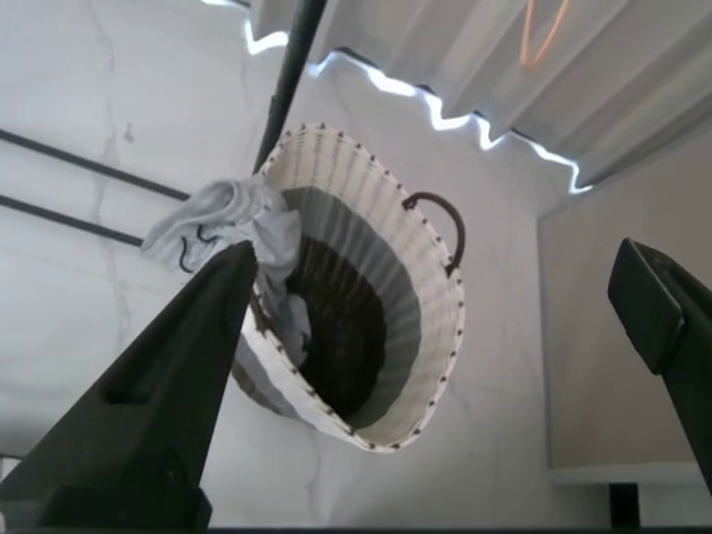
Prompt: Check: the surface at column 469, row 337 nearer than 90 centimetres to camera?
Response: No

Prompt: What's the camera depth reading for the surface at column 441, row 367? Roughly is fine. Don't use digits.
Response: Seventy-three centimetres

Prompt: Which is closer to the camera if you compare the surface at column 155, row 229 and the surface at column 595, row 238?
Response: The surface at column 155, row 229

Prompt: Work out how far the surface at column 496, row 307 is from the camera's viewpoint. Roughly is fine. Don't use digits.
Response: One hundred thirty-five centimetres

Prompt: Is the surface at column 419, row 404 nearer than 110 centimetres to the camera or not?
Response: Yes

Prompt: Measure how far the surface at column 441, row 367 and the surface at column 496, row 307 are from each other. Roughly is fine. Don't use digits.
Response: Sixty-eight centimetres

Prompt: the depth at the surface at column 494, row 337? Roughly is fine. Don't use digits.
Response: One hundred thirty-one centimetres

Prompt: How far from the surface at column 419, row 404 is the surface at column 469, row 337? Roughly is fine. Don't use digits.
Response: Sixty centimetres

